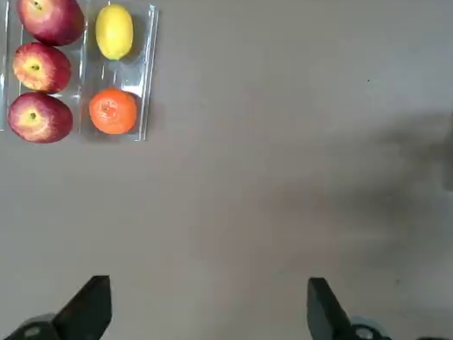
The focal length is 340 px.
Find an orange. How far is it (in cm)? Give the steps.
Pixel: (112, 108)
Edges: (89, 111), (137, 111)
Apparent size = 137 - 89 = 48 px
Real size ≈ 7.4 cm
Distance = focal length × real size / apparent size = 340 × 7.4 / 48 = 52.4 cm
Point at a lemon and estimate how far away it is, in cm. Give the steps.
Pixel: (115, 22)
Edges: (114, 4), (114, 59)
Apparent size = 59 - 4 = 55 px
Real size ≈ 8.0 cm
Distance = focal length × real size / apparent size = 340 × 8.0 / 55 = 49.5 cm
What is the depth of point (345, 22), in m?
0.578
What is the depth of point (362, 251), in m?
0.651
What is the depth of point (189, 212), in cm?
64.5
